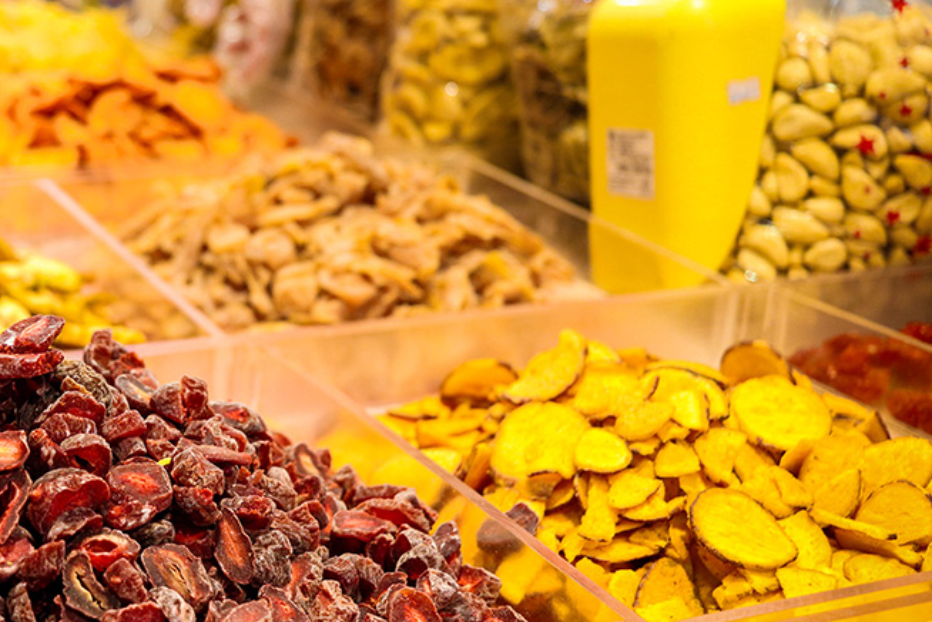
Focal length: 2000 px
Along the camera's viewing axis, the pale dried fruit slice at (740,531) is 67.8 centimeters out.
Lengthwise, the pale dried fruit slice at (740,531) comes in at around 3.9 centimeters.
